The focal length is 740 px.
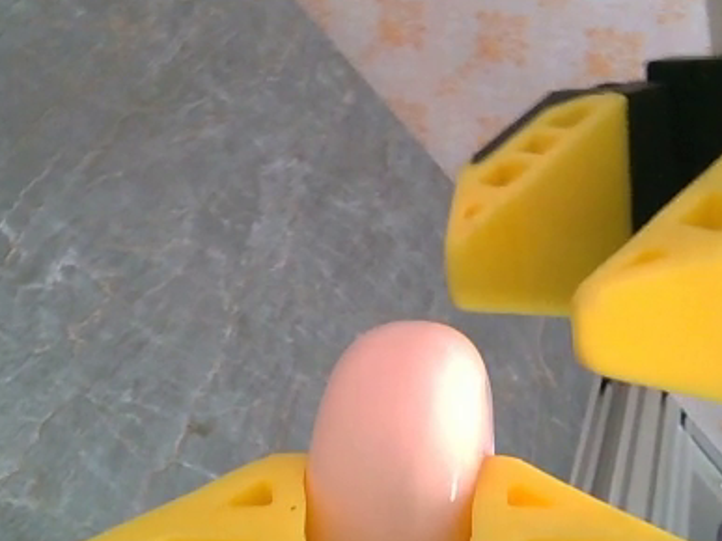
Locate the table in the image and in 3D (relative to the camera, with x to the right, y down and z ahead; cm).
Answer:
(15, 152), at (-17.1, -5.9, 36.4)

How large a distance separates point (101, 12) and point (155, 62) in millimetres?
44

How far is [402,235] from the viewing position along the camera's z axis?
55.1 cm

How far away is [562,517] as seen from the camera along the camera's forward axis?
0.075 metres

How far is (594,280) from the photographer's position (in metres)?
0.120

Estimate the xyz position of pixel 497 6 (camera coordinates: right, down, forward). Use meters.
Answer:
(0.116, -0.224, 0.608)

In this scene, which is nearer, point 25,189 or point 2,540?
point 2,540

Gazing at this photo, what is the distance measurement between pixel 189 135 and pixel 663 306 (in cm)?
38.2

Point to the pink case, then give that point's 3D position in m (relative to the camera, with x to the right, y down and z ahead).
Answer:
(402, 422), at (0.005, 0.017, 0.082)

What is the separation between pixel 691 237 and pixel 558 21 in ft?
1.738

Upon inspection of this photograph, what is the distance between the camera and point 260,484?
8.3cm

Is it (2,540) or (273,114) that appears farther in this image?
(273,114)

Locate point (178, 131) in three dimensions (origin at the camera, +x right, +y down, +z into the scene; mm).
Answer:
(-111, -85, 446)

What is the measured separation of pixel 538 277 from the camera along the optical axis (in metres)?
0.166

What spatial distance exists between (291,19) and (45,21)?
230 millimetres

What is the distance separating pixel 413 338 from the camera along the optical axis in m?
0.092

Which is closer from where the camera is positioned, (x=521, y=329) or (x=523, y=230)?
(x=523, y=230)

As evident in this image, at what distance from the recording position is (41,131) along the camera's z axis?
38.1 cm

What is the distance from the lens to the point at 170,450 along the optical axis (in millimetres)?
344
